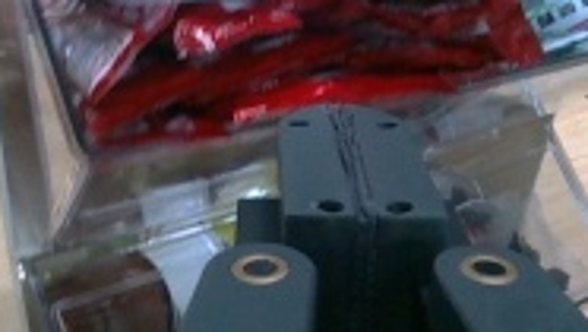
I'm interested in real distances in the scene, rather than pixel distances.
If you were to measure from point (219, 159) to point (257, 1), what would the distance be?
3.9 cm

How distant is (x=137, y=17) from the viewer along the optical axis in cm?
12.7

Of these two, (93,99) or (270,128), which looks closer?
(93,99)

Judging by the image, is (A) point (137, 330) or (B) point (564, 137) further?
(B) point (564, 137)

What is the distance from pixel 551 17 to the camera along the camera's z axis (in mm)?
262

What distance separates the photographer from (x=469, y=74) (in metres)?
0.191

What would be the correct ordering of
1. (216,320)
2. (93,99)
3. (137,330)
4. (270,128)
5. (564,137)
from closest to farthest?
1. (216,320)
2. (93,99)
3. (270,128)
4. (137,330)
5. (564,137)

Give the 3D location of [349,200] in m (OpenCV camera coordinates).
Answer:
(0.007, 0.005, 0.091)

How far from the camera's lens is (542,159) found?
34.9cm

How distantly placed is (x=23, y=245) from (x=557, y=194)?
25.6 cm

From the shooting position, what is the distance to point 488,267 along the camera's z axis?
8.0 centimetres

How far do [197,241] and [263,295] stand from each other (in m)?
0.202

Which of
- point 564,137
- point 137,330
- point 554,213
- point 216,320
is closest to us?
point 216,320

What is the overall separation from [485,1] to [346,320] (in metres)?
0.120

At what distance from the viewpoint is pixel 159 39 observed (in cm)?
13.4

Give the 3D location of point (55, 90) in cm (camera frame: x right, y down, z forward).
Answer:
(-4.9, -1.6, 14.1)

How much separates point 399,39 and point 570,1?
135 mm

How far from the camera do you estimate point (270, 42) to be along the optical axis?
14.9cm

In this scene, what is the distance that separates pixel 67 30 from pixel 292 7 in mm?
47

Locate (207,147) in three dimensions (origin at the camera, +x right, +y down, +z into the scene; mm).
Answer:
(-19, -4, 147)

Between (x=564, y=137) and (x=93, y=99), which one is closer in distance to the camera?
(x=93, y=99)

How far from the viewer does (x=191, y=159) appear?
0.153 meters

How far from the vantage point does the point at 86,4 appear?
141 millimetres
